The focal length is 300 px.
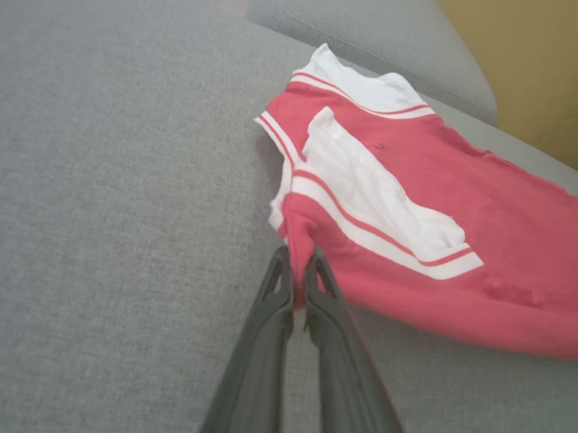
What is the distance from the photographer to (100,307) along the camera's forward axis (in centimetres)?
13.6

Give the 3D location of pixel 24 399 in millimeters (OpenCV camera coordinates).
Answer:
(-107, 74, 113)

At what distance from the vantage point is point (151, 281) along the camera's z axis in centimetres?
14.9

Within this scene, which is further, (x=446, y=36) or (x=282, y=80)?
(x=446, y=36)

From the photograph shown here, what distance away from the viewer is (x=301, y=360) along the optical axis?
5.92 inches

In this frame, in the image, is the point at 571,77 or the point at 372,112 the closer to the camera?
the point at 372,112

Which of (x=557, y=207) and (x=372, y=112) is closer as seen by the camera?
(x=372, y=112)

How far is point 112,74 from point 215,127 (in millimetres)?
84

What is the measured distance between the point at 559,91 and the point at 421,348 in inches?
26.81

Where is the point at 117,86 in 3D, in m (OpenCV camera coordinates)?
(-0.121, -0.092, 0.212)

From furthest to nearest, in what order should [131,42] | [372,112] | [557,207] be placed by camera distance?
[557,207] → [372,112] → [131,42]

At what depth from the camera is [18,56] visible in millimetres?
203

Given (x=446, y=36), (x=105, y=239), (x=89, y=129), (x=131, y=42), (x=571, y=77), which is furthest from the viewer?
(x=446, y=36)

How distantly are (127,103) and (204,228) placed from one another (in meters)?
0.109

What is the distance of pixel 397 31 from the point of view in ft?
1.860

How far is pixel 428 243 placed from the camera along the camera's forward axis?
0.205 m

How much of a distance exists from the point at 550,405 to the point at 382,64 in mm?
539

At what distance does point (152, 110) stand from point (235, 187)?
3.23 inches

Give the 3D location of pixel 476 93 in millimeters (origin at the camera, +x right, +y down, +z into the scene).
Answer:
(390, -257, 600)

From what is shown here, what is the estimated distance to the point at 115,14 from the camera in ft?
0.874

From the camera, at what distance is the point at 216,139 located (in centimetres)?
21.1

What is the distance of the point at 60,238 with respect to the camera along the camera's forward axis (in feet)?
0.477

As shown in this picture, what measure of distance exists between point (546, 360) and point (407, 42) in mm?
568
